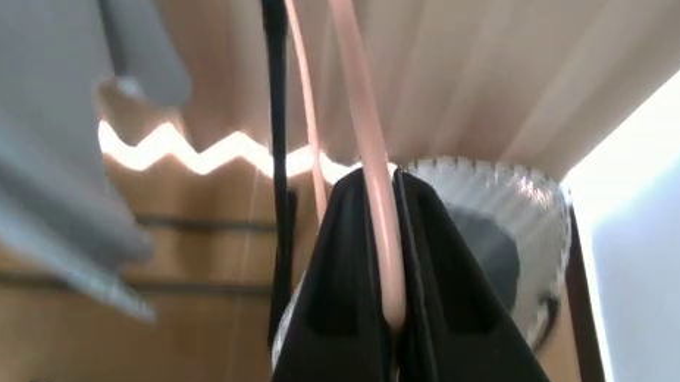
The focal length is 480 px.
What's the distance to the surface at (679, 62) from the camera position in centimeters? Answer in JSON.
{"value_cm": 83.9}
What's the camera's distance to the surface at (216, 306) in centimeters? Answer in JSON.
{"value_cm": 103.1}
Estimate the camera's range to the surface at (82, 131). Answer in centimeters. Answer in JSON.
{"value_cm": 63.1}
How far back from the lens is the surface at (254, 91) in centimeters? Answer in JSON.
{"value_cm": 95.9}
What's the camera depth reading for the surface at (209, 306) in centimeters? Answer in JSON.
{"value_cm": 102.9}
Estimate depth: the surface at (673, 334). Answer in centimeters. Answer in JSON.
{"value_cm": 81.2}
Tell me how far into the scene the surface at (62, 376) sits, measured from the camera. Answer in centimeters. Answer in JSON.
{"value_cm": 94.1}
